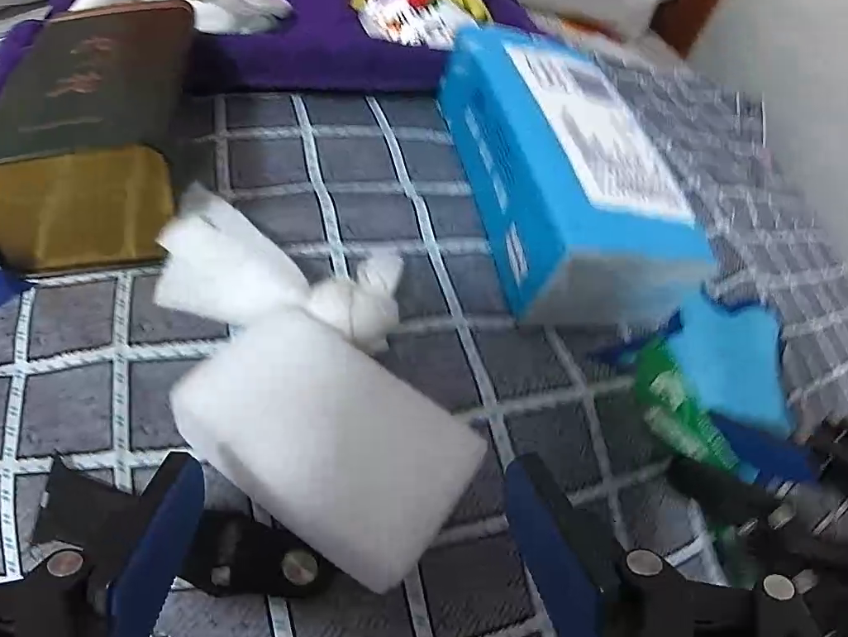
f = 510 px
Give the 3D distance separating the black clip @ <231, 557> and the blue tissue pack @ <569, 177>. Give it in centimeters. about 17.5 centimeters
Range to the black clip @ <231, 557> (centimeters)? about 13.7 centimeters
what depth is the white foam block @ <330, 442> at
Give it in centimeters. about 13.2 centimeters
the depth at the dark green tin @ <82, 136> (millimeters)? about 136 millimeters
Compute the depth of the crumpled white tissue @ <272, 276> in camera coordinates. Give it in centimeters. about 17.0 centimeters
